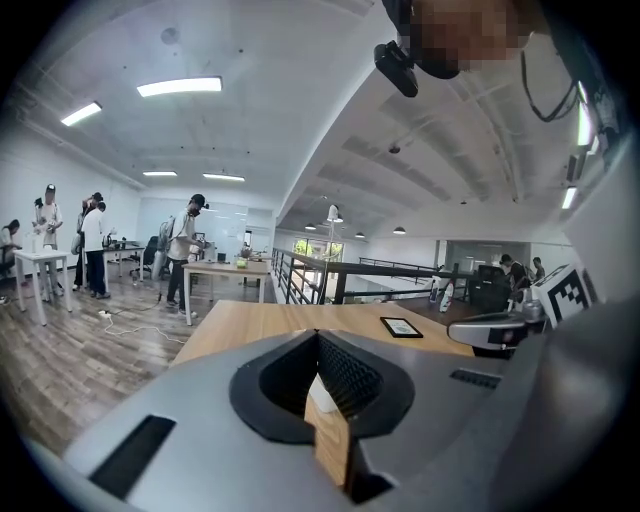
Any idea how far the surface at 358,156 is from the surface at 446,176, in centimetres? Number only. 265.2
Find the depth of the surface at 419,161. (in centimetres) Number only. 301.5
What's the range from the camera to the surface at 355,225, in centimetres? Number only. 639.6
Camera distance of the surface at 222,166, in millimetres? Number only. 4084
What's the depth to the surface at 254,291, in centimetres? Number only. 331.7
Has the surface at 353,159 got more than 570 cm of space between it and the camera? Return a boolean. False
